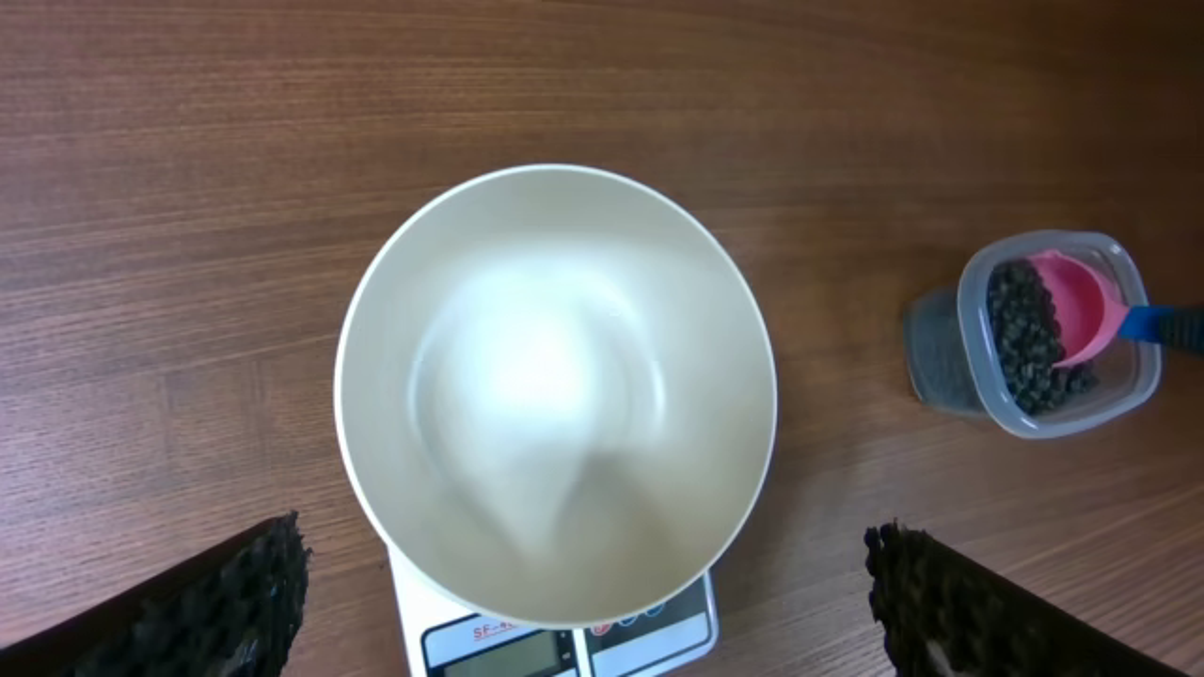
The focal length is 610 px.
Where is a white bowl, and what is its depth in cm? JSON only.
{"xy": [557, 386], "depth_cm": 28.9}
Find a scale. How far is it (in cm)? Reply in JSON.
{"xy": [461, 645], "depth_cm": 26.9}
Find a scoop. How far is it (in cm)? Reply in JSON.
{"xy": [1093, 316], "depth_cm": 38.5}
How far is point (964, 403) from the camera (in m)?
0.38
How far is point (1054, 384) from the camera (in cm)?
36.7
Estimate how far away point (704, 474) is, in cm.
26.5
